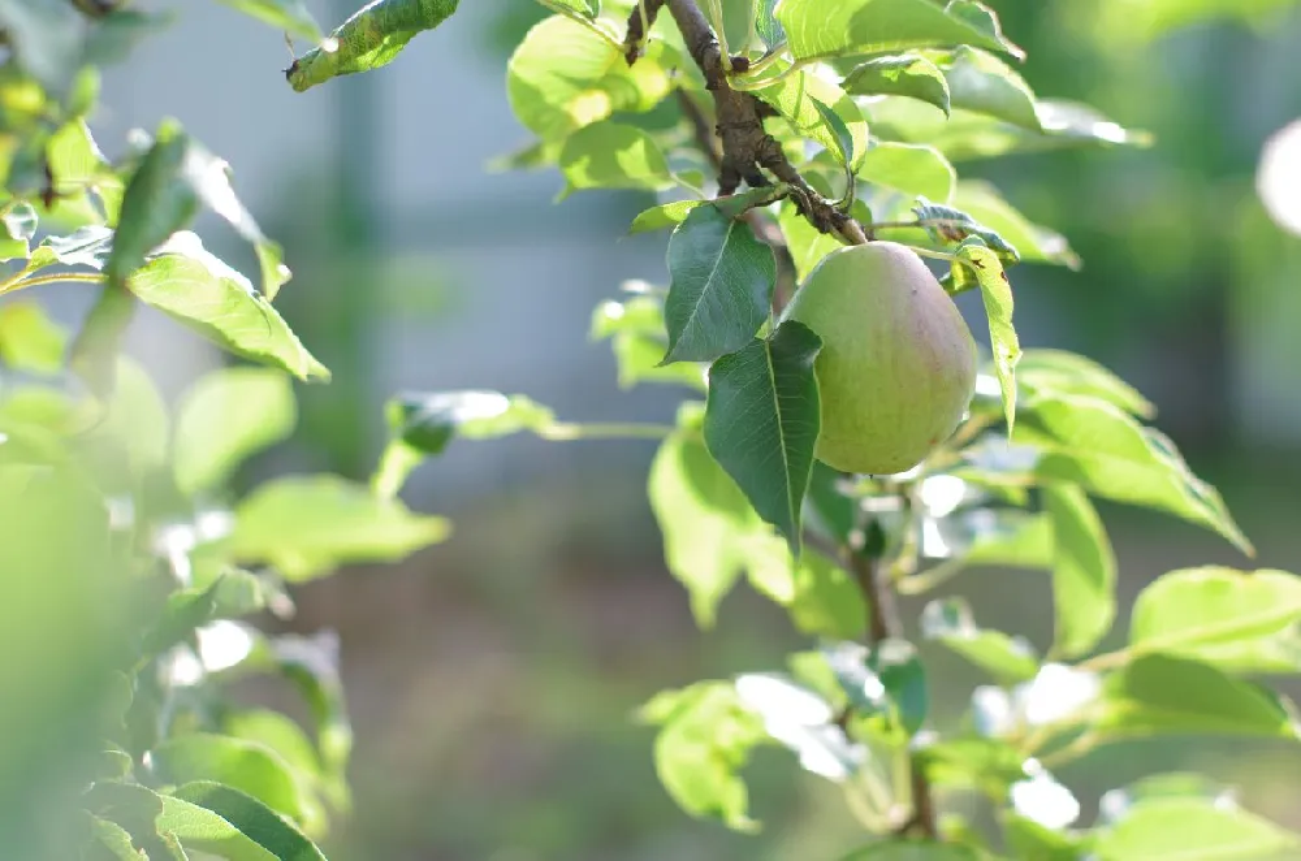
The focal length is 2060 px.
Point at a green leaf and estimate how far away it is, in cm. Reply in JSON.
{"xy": [1119, 462], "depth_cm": 64.2}
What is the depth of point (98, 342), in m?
0.480
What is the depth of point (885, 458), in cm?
55.4
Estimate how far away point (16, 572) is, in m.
0.368
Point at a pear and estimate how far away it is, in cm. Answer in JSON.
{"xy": [884, 357], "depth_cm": 54.8}
